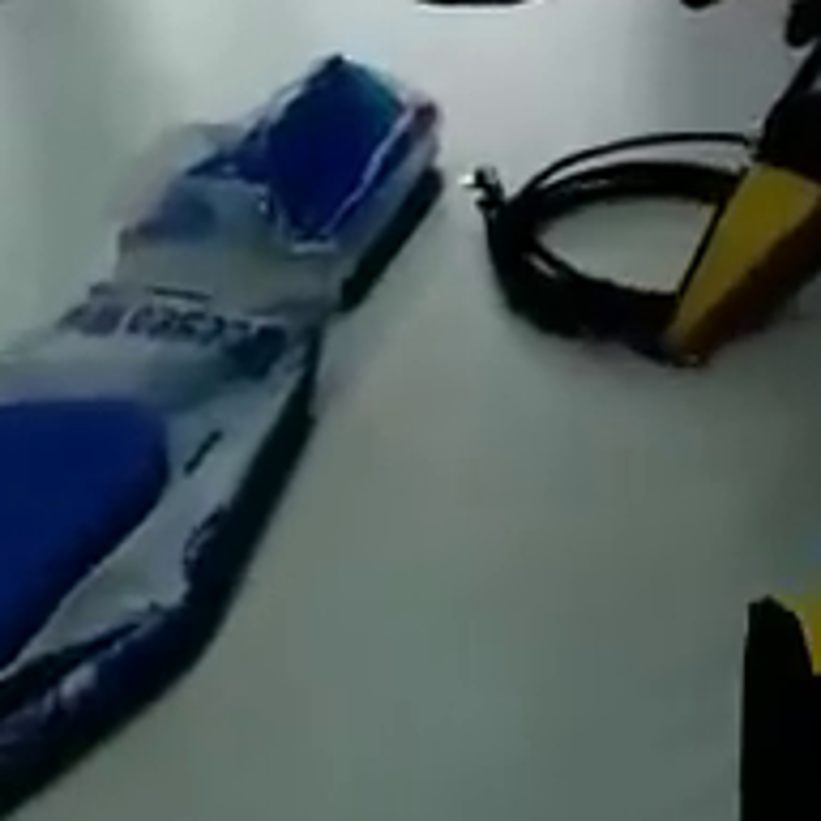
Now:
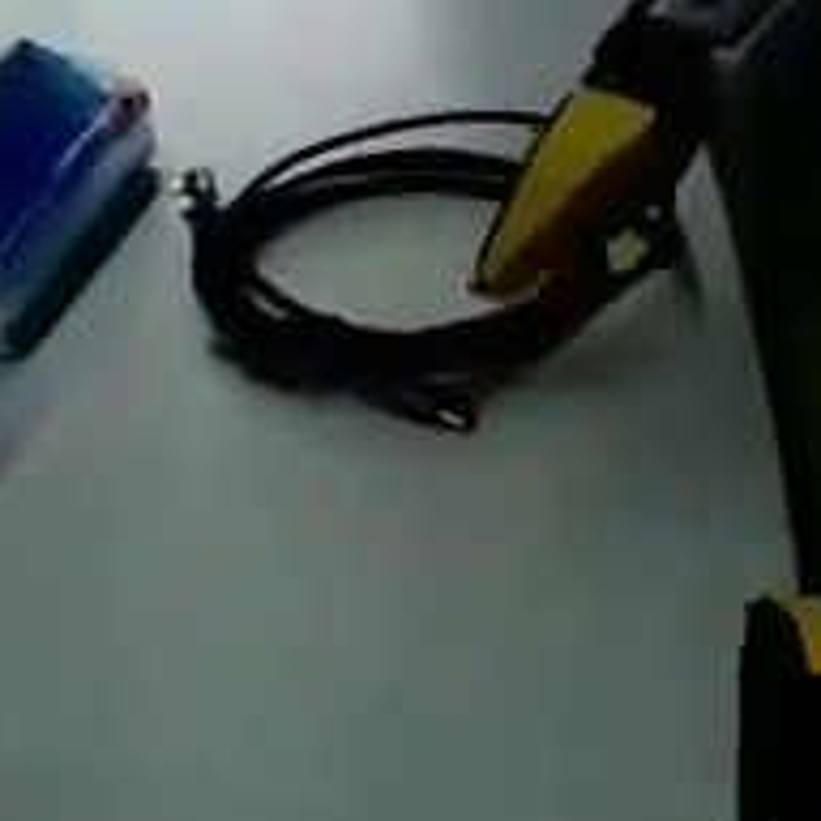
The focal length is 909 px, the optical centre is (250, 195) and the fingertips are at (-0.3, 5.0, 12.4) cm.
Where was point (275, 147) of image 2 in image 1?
[548, 153]
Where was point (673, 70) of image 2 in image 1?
out of view
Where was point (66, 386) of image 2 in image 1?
[391, 331]
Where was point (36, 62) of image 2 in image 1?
[345, 74]
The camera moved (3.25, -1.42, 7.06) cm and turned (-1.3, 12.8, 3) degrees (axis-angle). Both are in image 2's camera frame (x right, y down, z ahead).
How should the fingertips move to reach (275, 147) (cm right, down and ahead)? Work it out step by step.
Same point in image 1: (548, 153)
Lens distortion: too large to triangulate
Depth ≈ 36.8 cm
Right of the camera = (x - centre x) × depth / focal length = (275 - 250) × 36.8 / 909 = 1.0 cm
Down from the camera = (y - centre y) × depth / focal length = (147 - 195) × 36.8 / 909 = -1.9 cm
Offset = (right, down, depth) - fingertips = (1.0, -1.9, 36.8) - (-0.3, 5.0, 12.4) = (1.3, -6.9, 24.4) cm
If I closed now, would that point be between the fingertips? no
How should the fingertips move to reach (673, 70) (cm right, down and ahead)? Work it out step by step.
Same point in image 1: out of view, so can't triangulate
Depth ≈ 17.1 cm
Right of the camera ≈ 8.7 cm
Down from the camera ≈ -2.6 cm
Offset = (right, down, depth) - fingertips = (8.7, -2.6, 17.1) - (-0.3, 5.0, 12.4) = (9.0, -7.6, 4.7) cm
If I closed now, would that point be between the fingertips? no
